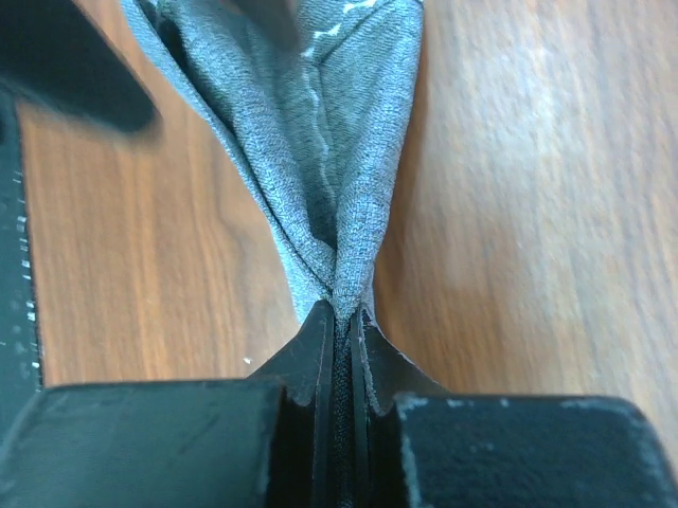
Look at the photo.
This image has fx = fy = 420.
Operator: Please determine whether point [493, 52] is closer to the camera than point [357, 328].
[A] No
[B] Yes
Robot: A
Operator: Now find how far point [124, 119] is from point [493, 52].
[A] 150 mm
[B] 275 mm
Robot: A
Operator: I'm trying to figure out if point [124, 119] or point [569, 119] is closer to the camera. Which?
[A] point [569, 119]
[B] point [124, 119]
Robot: B
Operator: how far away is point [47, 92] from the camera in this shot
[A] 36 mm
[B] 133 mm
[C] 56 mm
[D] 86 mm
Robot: D
